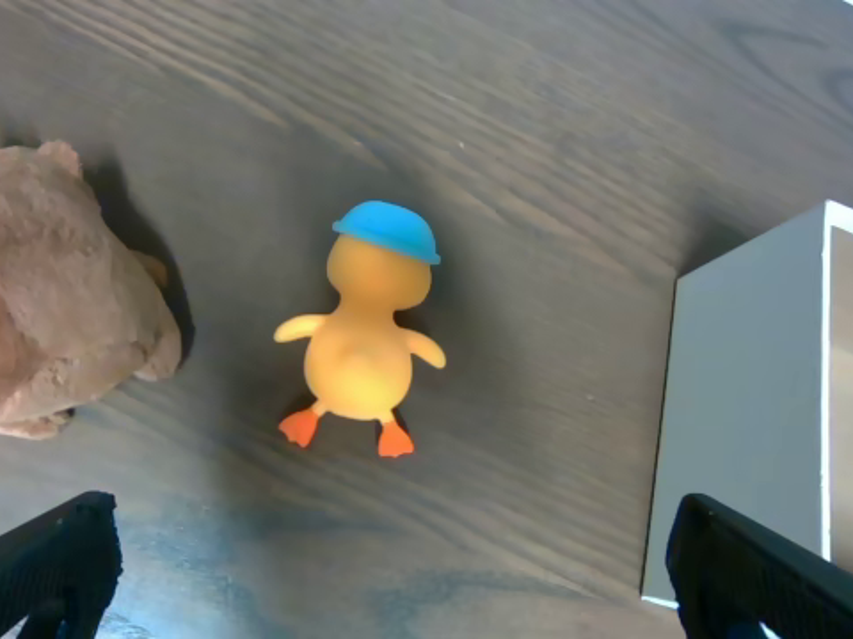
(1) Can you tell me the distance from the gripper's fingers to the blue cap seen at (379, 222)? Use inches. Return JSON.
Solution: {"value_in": 7.3}
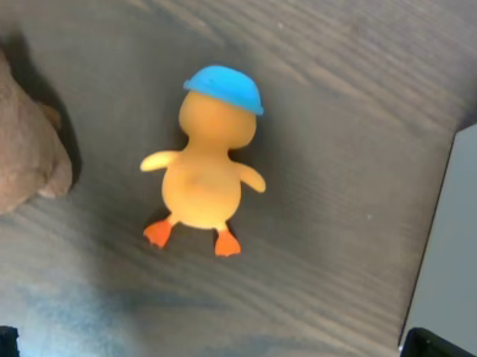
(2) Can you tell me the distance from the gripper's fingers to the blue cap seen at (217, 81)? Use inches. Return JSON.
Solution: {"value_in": 7.2}
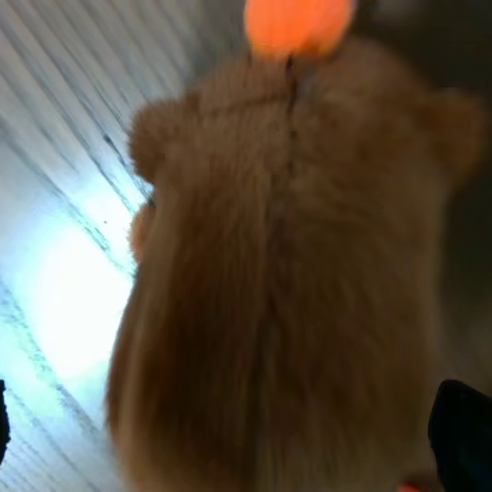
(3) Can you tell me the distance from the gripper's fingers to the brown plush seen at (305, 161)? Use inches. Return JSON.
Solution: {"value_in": 2.1}
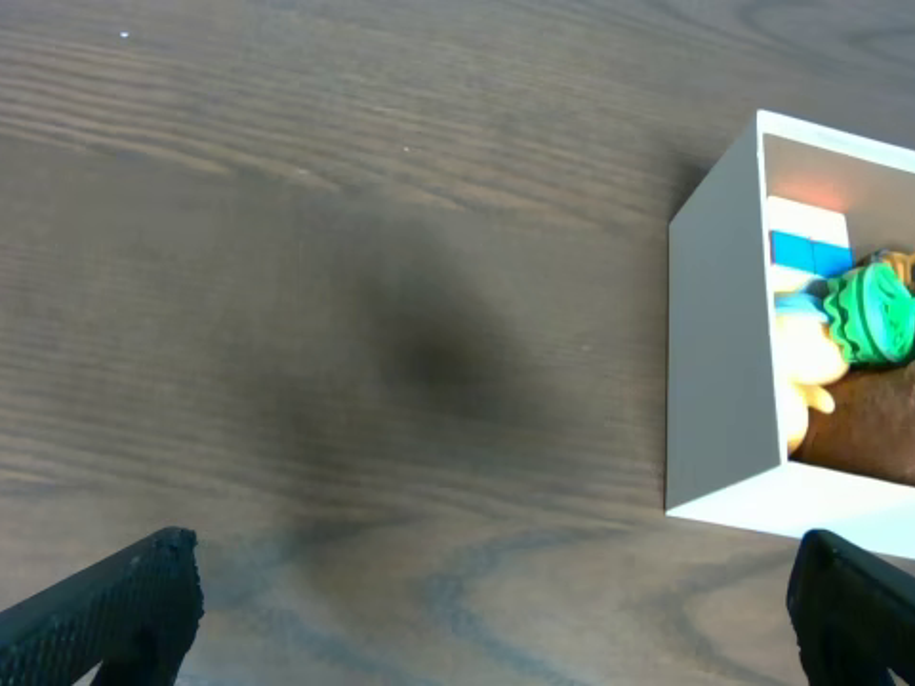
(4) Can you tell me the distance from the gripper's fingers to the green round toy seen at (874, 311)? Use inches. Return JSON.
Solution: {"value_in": 11.4}
